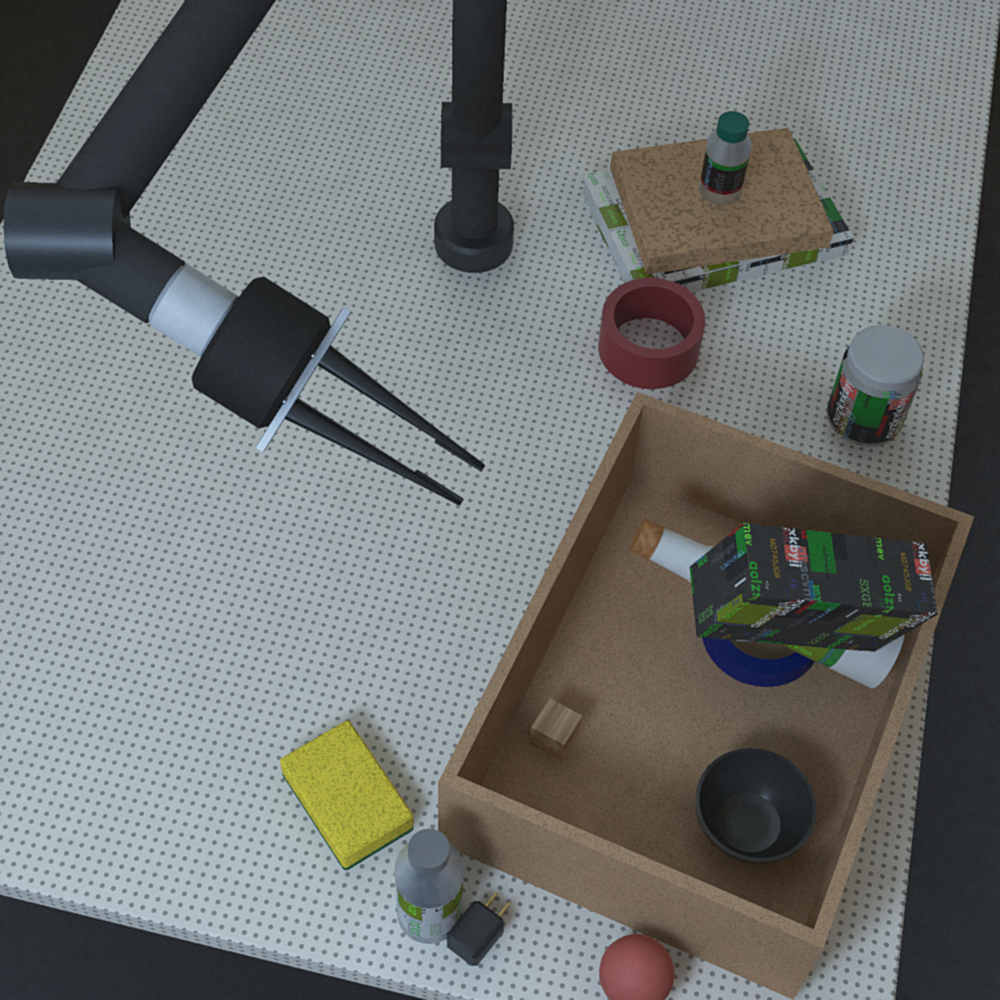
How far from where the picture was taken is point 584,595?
147.6cm

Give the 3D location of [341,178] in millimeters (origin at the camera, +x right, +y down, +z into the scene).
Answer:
(-164, -332, 1745)

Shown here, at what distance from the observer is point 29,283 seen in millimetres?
1655

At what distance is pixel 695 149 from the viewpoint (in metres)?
1.71

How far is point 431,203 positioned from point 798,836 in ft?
2.49

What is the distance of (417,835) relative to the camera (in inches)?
47.75

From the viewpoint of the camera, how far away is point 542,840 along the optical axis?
4.109 feet

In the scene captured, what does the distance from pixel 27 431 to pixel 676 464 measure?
0.60m

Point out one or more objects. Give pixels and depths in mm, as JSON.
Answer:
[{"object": "bottle", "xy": [726, 160], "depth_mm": 1618}]

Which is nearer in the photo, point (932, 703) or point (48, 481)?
point (48, 481)

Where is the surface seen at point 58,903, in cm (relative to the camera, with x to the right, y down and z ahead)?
(-34.7, 31.7, 132.8)

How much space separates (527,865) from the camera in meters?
1.30

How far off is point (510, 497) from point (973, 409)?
1074 mm

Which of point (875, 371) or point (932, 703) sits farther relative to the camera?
point (932, 703)

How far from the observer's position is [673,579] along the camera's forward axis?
1488mm

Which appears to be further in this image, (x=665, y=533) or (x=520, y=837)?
(x=665, y=533)

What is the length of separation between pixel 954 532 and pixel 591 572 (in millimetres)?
312

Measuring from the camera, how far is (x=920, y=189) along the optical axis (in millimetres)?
1761
